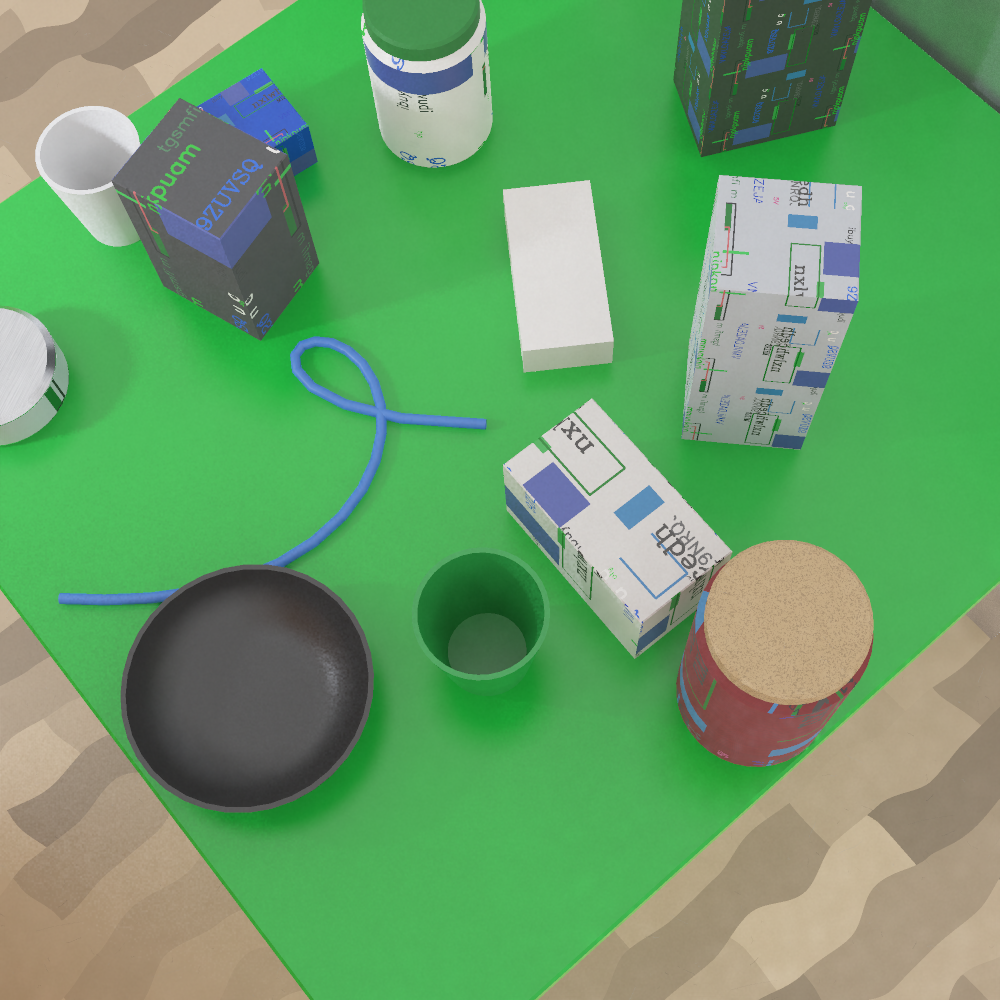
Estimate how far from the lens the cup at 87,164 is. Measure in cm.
95.9

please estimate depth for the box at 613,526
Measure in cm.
81.3

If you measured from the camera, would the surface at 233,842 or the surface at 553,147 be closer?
surface at 233,842

